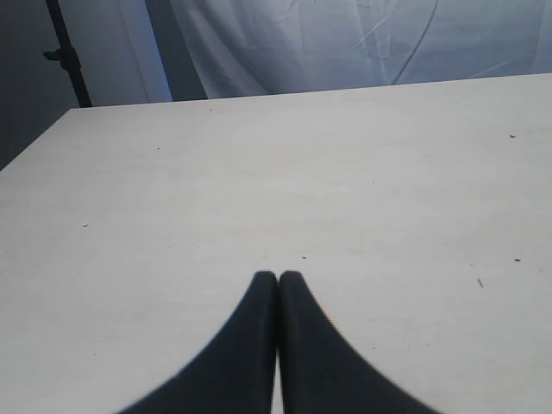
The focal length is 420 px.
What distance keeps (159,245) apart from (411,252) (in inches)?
9.14

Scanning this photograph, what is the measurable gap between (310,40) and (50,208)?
54.7 centimetres

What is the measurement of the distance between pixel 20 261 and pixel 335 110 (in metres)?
0.43

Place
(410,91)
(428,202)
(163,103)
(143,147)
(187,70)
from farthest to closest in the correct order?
(187,70)
(163,103)
(410,91)
(143,147)
(428,202)

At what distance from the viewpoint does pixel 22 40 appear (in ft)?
3.40

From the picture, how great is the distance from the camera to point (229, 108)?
0.66 metres

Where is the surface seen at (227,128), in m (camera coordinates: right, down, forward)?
(-0.068, -0.084, 0.601)

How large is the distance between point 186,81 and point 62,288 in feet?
2.48

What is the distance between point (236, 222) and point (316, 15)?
1.660 feet

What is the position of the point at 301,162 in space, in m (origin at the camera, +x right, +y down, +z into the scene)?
(0.032, -0.030, 0.505)

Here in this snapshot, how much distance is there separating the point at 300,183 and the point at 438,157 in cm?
16.1

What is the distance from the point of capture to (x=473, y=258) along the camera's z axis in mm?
353

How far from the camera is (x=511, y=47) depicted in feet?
2.50

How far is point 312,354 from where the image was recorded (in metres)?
0.07

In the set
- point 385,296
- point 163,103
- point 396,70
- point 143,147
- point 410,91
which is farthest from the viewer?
point 396,70

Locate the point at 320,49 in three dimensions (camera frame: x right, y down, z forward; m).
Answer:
(0.086, -0.263, 0.811)

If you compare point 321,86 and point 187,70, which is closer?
point 321,86

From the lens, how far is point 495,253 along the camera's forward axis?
355 millimetres

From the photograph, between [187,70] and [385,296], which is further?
[187,70]

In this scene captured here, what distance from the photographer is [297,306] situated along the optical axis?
0.307ft

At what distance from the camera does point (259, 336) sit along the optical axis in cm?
8.2

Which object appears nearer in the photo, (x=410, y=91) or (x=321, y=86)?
(x=410, y=91)

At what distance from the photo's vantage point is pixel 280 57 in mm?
848
